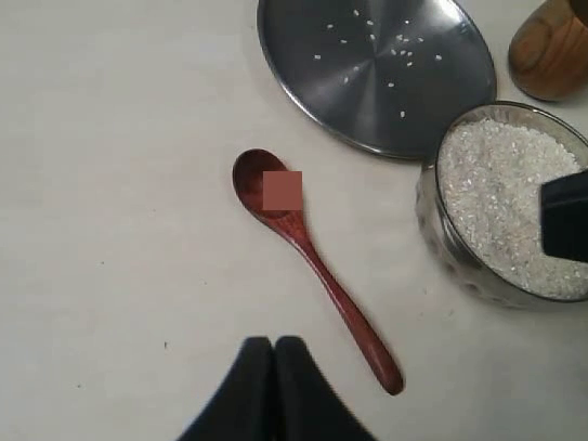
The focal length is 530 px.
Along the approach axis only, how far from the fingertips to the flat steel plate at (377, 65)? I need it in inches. 13.8 inches
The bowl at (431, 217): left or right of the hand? right
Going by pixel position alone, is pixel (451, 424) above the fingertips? nope
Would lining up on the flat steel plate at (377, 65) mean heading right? yep
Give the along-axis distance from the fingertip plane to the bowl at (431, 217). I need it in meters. 0.209 meters
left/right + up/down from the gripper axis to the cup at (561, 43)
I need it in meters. right by 0.221 meters, up by 0.065 meters
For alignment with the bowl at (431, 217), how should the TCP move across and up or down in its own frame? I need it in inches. right by 3.9 inches, down by 1.3 inches
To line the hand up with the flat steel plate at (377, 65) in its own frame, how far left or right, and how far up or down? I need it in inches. right by 3.4 inches, up by 1.9 inches
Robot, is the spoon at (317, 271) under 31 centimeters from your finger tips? yep
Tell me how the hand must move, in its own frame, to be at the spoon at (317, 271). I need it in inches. right by 1.2 inches, down by 2.7 inches, forward by 8.3 inches
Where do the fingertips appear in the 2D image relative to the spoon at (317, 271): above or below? below
